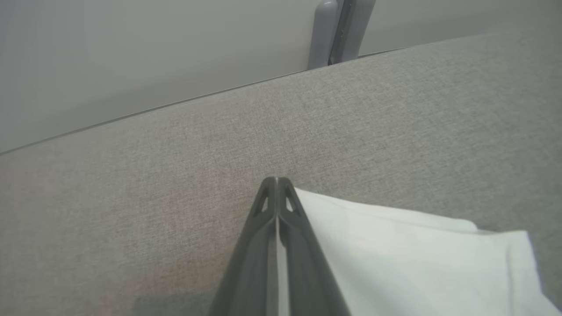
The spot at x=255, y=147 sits 12.6 centimeters from the camera.
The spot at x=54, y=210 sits 11.3 centimeters from the camera.
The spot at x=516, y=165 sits 12.3 centimeters from the camera.
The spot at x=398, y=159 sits 12.3 centimeters from the camera.
